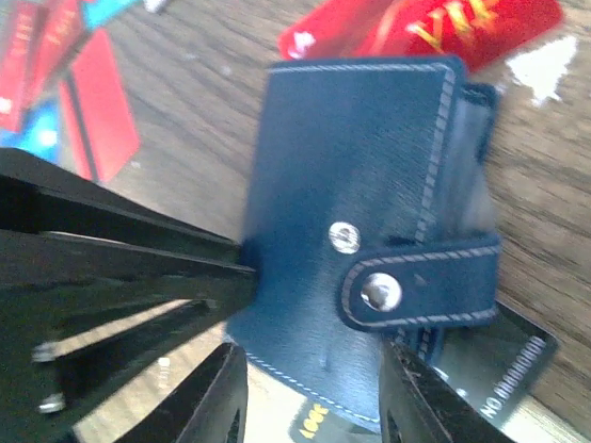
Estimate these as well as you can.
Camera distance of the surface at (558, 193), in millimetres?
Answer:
Roughly 109 millimetres from the viewpoint.
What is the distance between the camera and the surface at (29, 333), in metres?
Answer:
Roughly 0.091 metres.
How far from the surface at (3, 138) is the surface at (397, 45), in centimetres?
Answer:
Roughly 31.0 centimetres.
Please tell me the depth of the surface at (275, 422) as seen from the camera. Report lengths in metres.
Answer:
Approximately 0.159 metres.
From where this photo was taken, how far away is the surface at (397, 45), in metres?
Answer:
Maybe 0.137 metres.
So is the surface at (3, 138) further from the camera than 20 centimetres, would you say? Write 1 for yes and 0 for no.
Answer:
1
